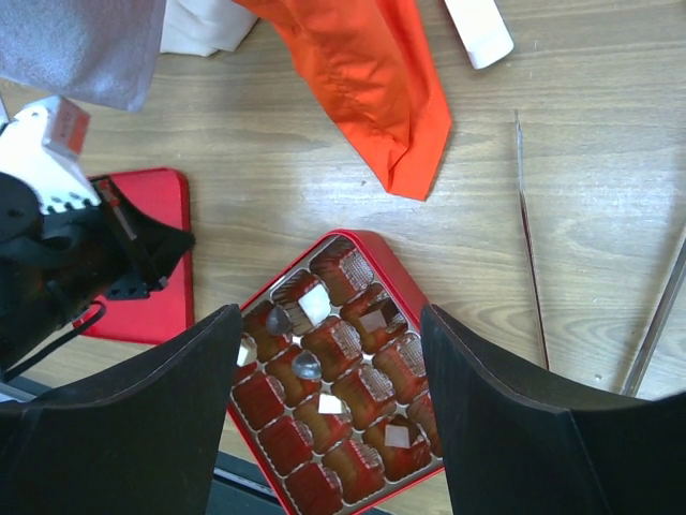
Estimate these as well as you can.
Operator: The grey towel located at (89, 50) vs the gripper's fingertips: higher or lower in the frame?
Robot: higher
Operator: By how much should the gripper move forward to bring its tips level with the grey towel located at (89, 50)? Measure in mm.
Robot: about 226 millimetres
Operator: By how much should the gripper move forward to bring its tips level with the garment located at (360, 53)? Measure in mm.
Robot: about 161 millimetres
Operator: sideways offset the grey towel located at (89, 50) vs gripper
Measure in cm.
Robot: left by 17.5 centimetres
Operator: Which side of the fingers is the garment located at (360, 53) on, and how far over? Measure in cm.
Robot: right by 1.6 centimetres
